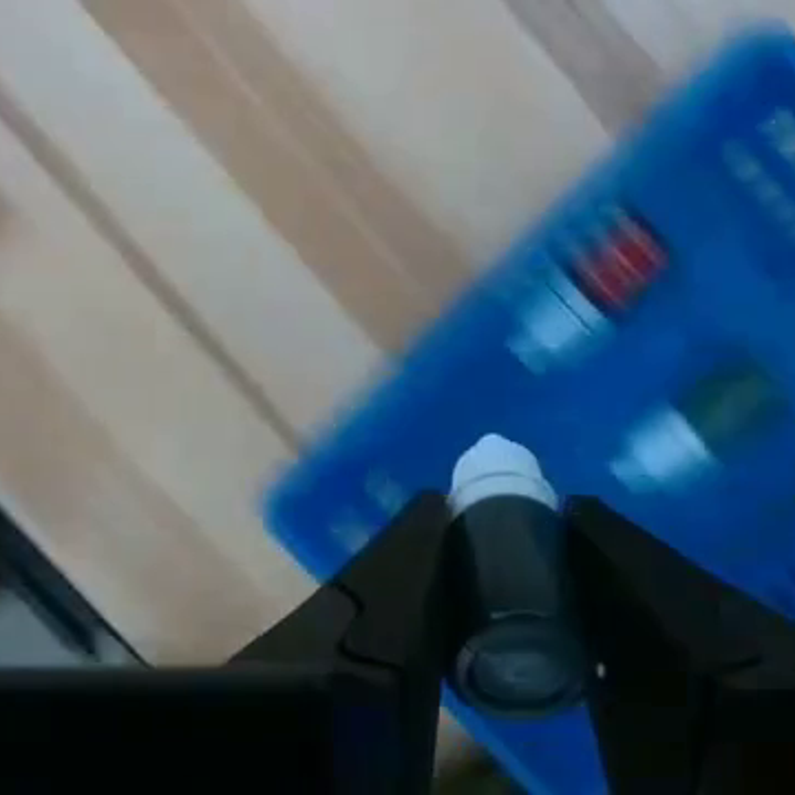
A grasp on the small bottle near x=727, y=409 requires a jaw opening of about 0.9 in.
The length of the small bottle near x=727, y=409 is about 2.0 in.
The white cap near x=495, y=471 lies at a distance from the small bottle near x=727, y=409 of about 4.8 in.
